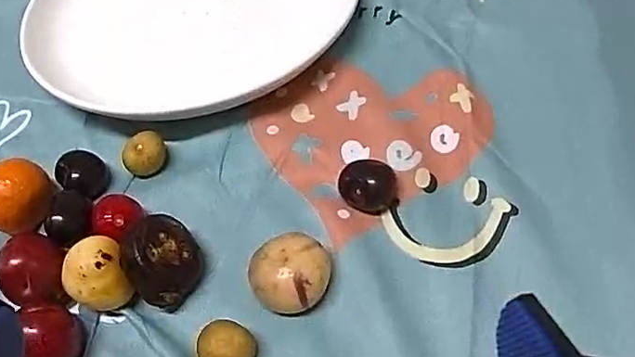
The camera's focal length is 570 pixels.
Query: The pale round fruit at (291, 274) less wide than 0.1 metres?
1: No
2: Yes
Result: 2
Query: What's the length of the vector from the white plate at (86, 15) to the small yellow-green fruit at (226, 348)?
1: 0.307 metres
2: 0.551 metres
Result: 1
Query: Between the white plate at (86, 15) and the small yellow-green fruit at (226, 348), which is at greater depth?
1: the small yellow-green fruit
2: the white plate
Result: 2
